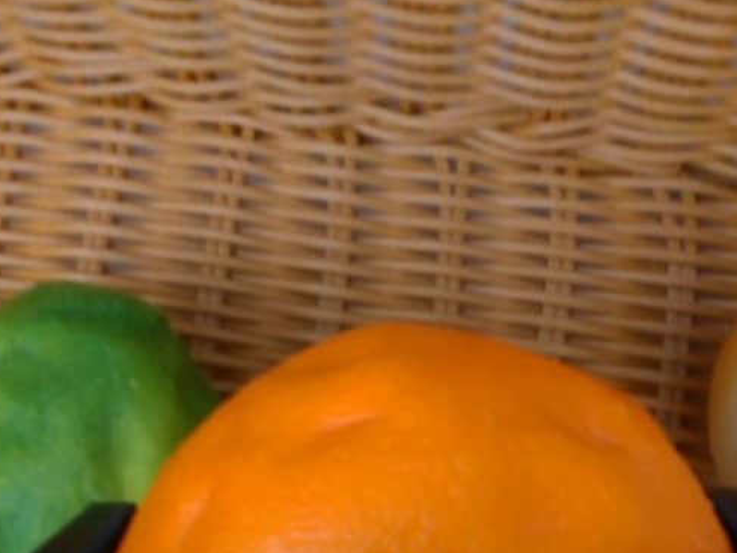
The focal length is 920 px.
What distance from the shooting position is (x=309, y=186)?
0.21m

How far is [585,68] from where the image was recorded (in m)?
0.18

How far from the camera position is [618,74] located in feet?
0.61

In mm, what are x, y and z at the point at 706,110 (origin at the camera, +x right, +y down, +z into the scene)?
(70, -34, 192)

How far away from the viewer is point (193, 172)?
0.21 metres

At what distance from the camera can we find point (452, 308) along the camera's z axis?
206mm

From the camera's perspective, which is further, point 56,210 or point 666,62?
point 56,210

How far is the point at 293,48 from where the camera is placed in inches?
7.68

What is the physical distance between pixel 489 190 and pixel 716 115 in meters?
0.05

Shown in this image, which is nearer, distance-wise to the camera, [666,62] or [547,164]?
[666,62]

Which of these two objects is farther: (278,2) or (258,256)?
(258,256)

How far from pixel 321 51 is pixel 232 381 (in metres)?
0.07

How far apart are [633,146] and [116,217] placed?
4.69 inches

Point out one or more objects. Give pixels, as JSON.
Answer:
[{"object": "orange", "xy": [425, 488]}]

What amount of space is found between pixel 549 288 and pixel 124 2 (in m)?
0.11

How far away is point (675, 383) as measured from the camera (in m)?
0.20

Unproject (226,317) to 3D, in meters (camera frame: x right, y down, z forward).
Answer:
(-0.032, 0.009, 0.210)

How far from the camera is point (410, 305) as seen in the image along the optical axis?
0.21 meters
